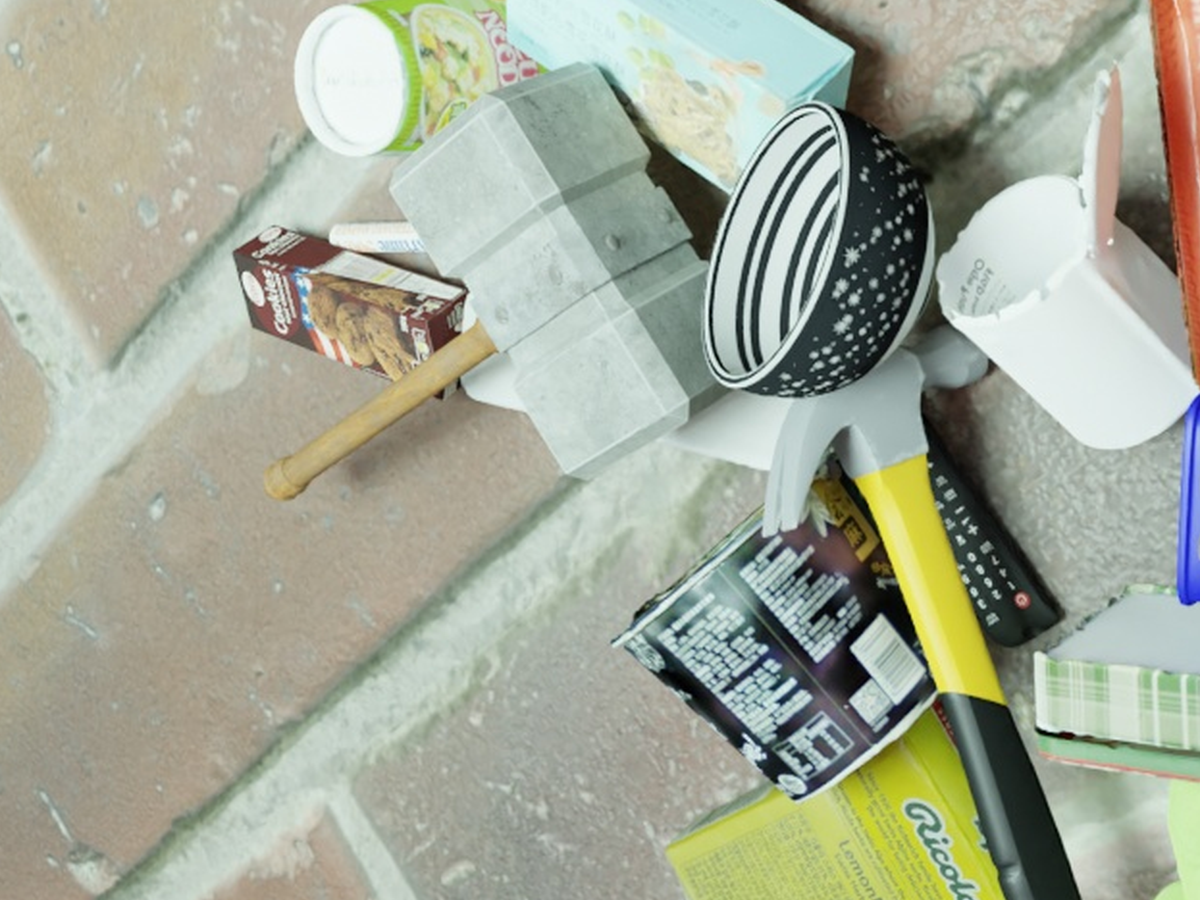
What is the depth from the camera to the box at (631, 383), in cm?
87.2
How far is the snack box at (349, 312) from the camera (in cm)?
95.1
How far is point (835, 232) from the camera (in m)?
0.689
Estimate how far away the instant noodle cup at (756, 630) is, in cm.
79.4
